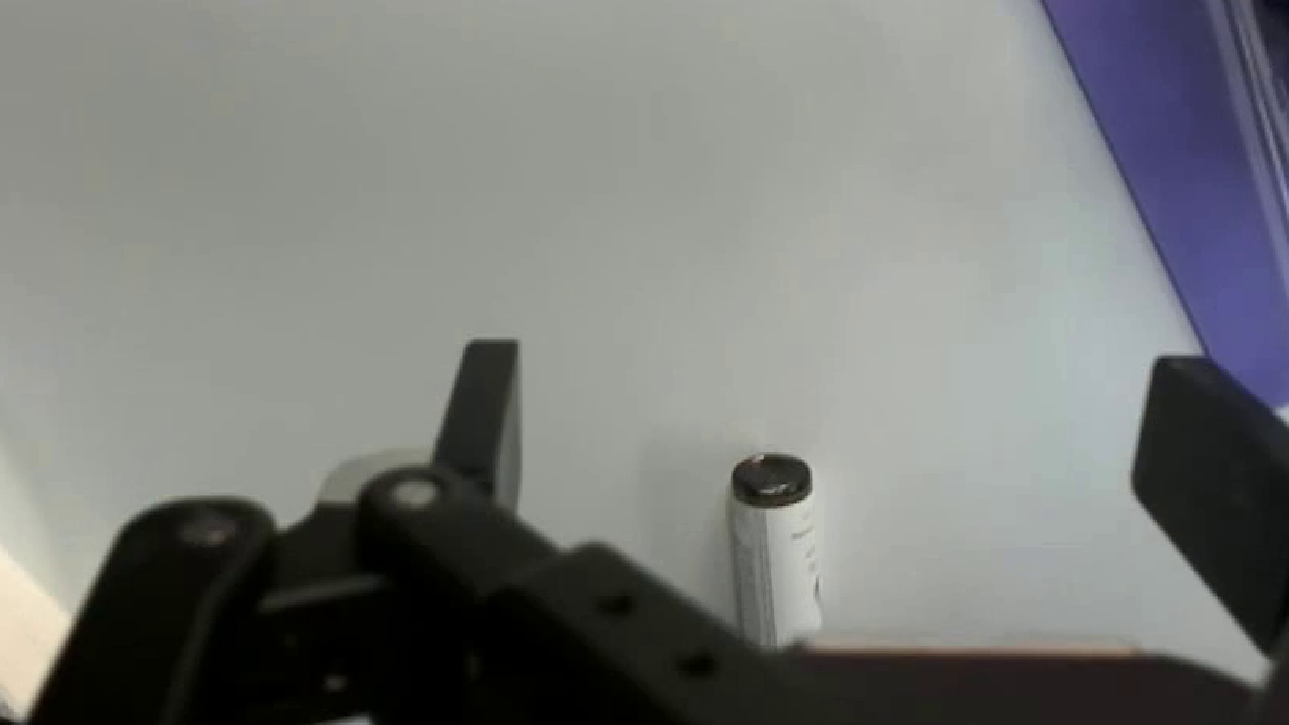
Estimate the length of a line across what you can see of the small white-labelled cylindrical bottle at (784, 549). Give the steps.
Real size: about 2.7 cm
Opposite edges: (730, 553), (820, 548)
Apparent size = sqrt((820 - 730)^2 + (553 - 548)^2) = 90 px
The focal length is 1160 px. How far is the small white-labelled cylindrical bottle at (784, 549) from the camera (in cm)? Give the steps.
Distance = focal length * real size / apparent size = 1160 * 2.7 / 90 = 34.8 cm
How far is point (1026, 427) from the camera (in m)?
0.34
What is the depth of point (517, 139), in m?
0.33
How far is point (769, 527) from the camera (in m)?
0.33
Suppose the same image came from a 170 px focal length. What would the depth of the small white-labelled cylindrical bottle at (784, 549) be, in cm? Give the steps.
Distance = focal length * real size / apparent size = 170 * 2.7 / 90 = 5.1 cm
